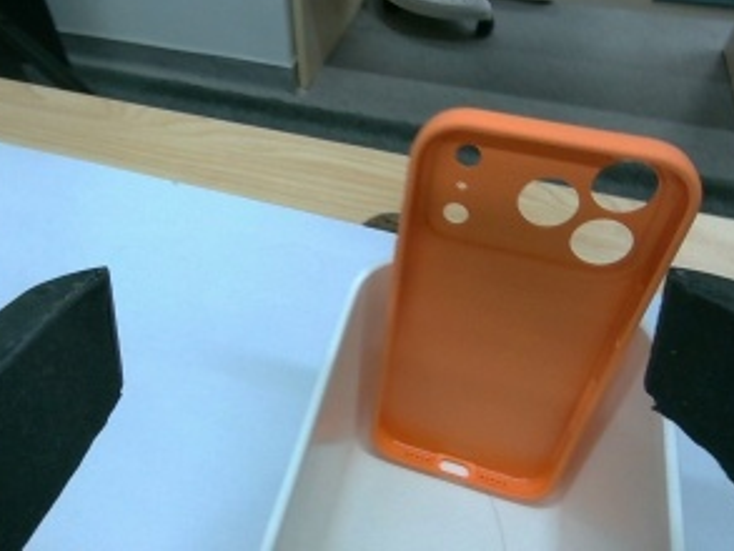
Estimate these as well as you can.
Input: Can I get the width of the orange phone case at (534, 259)?
A: 4.7 centimeters
B: 7.5 centimeters
Output: B
